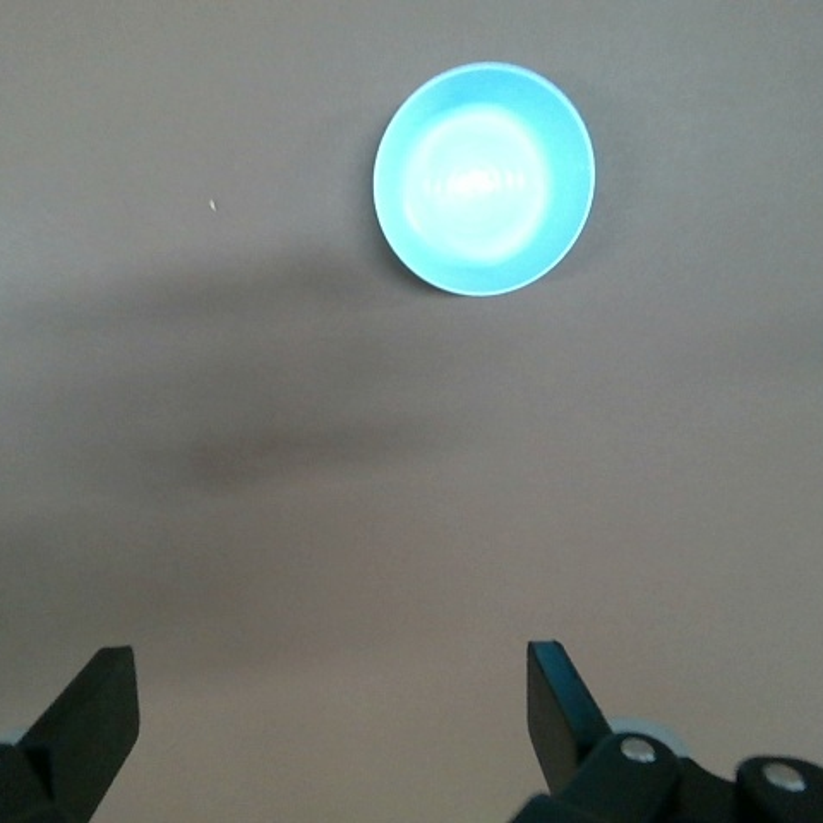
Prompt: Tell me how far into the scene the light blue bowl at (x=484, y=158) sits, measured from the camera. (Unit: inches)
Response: 15.5 inches.

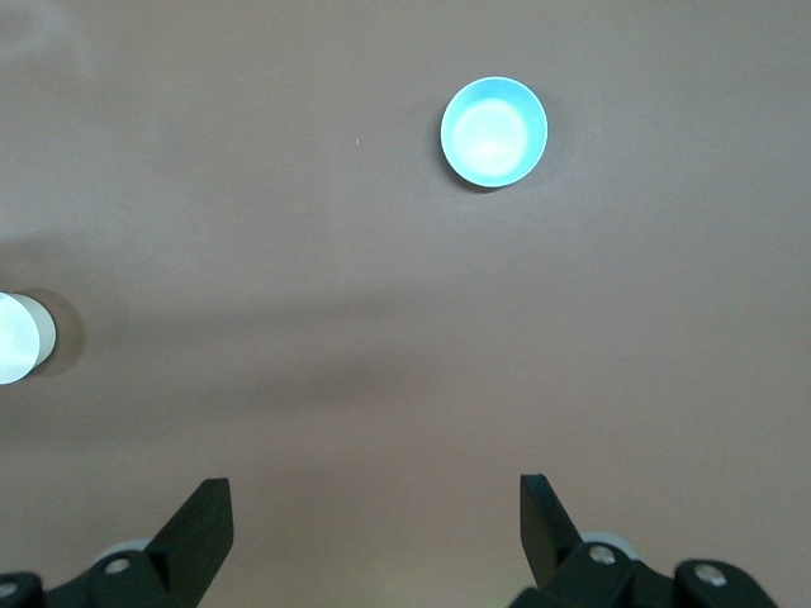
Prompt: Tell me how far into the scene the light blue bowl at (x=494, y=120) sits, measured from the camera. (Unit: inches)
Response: 23.0 inches.

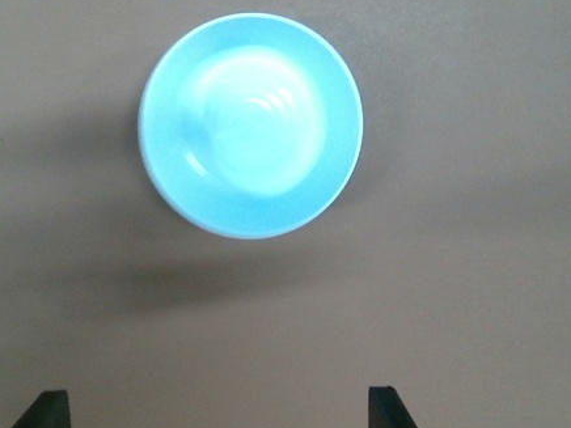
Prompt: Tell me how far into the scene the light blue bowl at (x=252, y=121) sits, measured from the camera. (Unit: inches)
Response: 12.4 inches.

